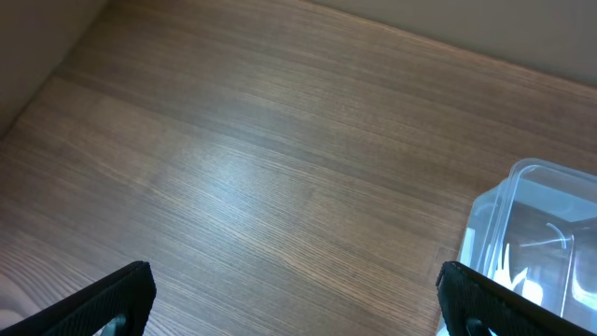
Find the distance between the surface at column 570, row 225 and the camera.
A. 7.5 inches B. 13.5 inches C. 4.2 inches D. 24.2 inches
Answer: B
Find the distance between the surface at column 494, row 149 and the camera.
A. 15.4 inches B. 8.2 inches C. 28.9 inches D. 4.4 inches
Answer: A
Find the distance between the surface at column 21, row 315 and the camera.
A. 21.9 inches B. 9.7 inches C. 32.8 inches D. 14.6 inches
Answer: D
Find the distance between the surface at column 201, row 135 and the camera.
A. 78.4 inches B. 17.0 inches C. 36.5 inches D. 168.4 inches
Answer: B
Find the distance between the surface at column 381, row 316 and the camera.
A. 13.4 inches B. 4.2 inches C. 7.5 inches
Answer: A
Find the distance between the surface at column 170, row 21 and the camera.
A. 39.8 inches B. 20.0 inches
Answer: B
